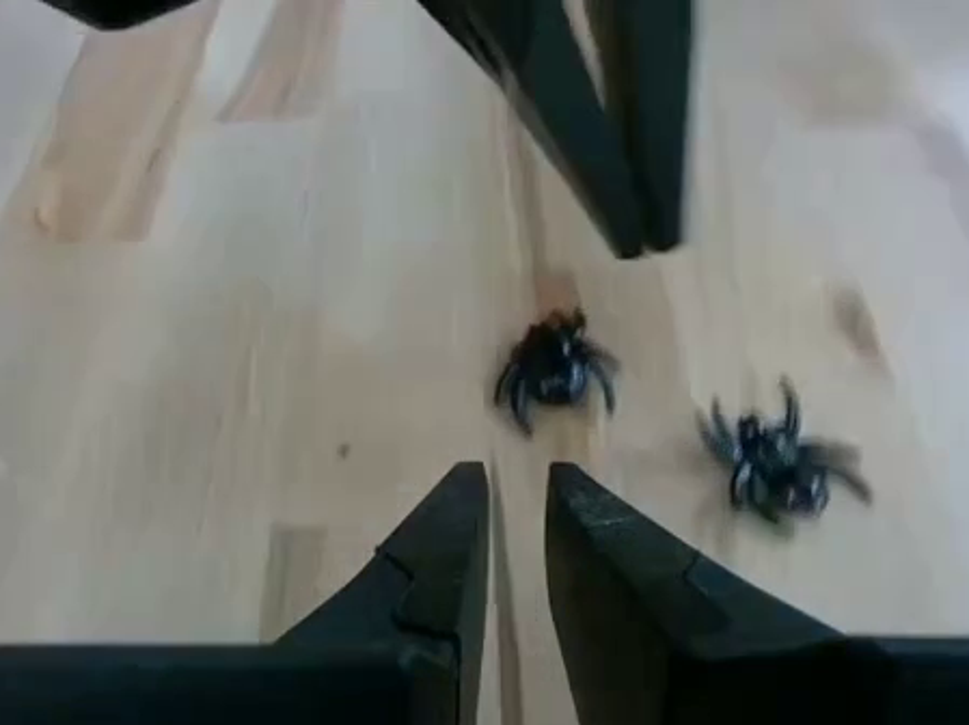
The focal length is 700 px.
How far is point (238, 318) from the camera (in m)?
0.166
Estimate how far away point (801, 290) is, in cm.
16.2
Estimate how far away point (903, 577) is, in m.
0.125
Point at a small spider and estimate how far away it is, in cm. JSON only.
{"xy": [555, 370], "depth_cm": 15.2}
